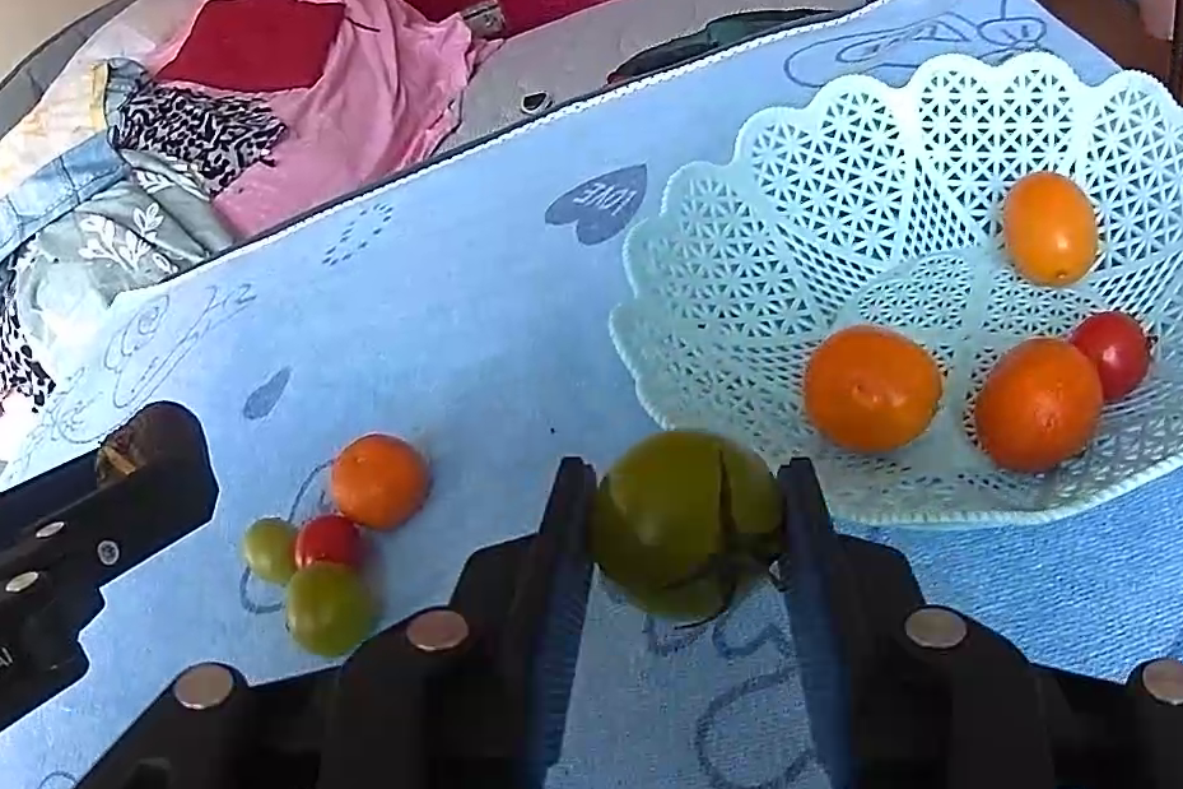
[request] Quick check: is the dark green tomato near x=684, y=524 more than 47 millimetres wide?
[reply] No.
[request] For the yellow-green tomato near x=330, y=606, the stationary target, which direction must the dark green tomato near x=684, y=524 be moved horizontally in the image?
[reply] left
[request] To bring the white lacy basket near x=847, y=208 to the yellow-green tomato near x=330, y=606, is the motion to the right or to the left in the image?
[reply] left
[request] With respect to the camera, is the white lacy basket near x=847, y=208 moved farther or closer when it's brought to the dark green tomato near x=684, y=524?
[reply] closer
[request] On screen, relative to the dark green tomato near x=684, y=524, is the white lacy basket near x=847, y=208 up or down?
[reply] up
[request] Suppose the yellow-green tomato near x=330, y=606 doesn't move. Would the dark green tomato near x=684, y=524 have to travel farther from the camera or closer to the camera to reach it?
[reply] farther
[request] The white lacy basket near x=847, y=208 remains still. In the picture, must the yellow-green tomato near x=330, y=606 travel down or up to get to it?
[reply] up
